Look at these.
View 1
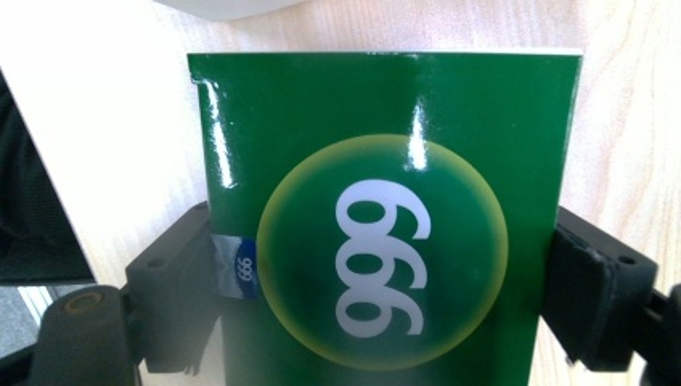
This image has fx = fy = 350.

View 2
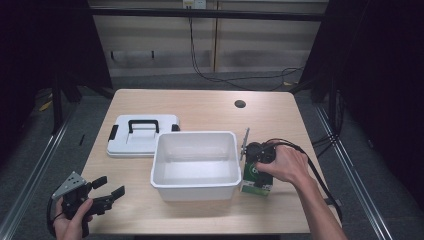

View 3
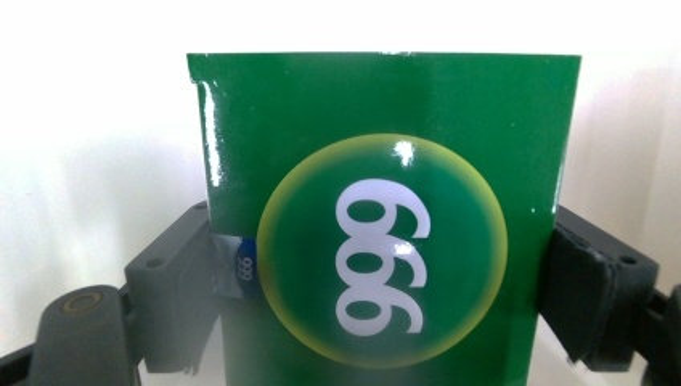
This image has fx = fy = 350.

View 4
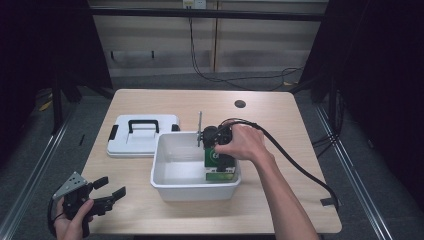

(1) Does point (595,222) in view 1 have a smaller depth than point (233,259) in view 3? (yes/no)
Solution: No.
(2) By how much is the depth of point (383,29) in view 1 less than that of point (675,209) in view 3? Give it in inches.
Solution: 1.6 inches.
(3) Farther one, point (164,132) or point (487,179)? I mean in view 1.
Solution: Point (164,132).
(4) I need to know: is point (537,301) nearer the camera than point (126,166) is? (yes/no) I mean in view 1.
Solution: Yes.
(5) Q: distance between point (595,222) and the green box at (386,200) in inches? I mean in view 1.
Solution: Around 5.2 inches.
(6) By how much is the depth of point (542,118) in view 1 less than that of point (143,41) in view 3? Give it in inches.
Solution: 4.5 inches.
